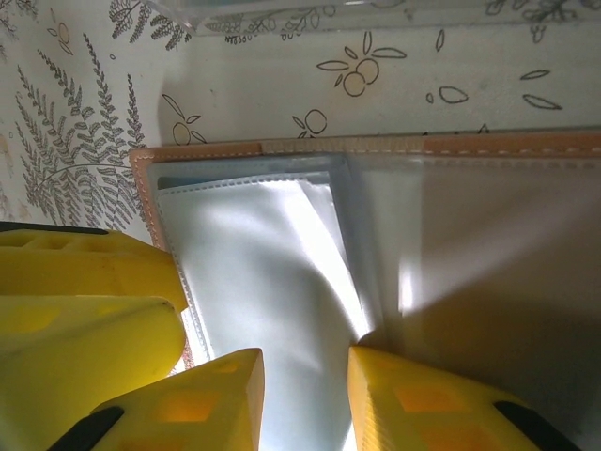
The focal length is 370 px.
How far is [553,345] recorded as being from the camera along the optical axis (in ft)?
0.222

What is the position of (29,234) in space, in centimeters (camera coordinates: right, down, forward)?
(-8.7, 0.3, 11.5)

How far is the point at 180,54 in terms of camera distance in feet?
0.344

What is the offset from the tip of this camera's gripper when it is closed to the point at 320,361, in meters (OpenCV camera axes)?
(0.004, 0.002, 0.008)

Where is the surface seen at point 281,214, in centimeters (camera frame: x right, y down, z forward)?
(-0.5, -0.3, 9.0)

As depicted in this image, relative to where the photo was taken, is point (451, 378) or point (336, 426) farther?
point (336, 426)

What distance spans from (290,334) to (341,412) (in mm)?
27

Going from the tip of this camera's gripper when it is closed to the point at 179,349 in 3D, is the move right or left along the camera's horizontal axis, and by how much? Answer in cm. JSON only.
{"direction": "left", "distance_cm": 3.1}

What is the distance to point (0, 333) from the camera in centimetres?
6.8

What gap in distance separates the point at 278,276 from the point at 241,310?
22 mm

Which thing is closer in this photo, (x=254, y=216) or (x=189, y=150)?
(x=254, y=216)

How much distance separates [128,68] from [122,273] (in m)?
0.069

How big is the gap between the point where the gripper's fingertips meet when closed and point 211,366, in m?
0.026

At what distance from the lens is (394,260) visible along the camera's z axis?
0.083 metres

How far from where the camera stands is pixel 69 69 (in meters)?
0.146

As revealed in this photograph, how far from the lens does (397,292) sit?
0.277ft

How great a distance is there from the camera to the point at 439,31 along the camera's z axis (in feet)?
0.211

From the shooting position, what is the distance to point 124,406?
0.208ft

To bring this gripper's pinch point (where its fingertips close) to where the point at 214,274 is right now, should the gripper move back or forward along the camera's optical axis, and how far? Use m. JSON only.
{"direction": "forward", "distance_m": 0.019}

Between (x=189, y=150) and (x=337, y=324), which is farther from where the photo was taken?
(x=189, y=150)

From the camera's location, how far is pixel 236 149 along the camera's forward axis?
0.103 m

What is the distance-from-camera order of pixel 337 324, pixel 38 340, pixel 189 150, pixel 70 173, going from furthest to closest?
1. pixel 70 173
2. pixel 189 150
3. pixel 337 324
4. pixel 38 340

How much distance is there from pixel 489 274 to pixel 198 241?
0.263ft

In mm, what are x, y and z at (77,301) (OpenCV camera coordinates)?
(-50, 17, 81)

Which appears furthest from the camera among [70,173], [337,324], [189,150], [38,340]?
[70,173]

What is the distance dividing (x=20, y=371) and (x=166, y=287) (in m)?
0.053

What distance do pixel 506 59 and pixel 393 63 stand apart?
0.020 metres
